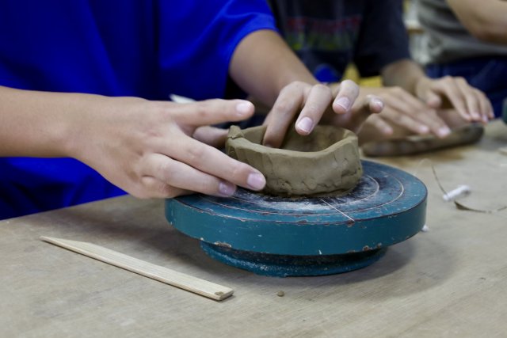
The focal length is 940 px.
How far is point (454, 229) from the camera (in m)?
0.866
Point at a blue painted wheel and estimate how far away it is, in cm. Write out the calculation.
Location: (306, 222)
Endpoints: (175, 227), (425, 213)
Size in the image = √((425 - 175)² + (227 - 213)²) = 250 px
Physical size ≈ 19.6 cm
Depth = focal length × physical size / size in the image = 940 × 19.6 / 250 = 73.7 cm
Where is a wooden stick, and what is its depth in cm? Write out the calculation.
Location: (145, 269)
Endpoints: (42, 236), (230, 294)
Size in the image = √((230 - 42)² + (294 - 236)²) = 197 px
Physical size ≈ 15.8 cm
Depth = focal length × physical size / size in the image = 940 × 15.8 / 197 = 75.4 cm
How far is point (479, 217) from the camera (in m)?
0.899
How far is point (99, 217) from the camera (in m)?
0.886
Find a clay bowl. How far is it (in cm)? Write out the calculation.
Location: (300, 161)
Endpoints: (226, 150), (362, 169)
Size in the image = √((362 - 226)² + (169 - 150)²) = 137 px
Physical size ≈ 11.4 cm
Depth = focal length × physical size / size in the image = 940 × 11.4 / 137 = 78.2 cm
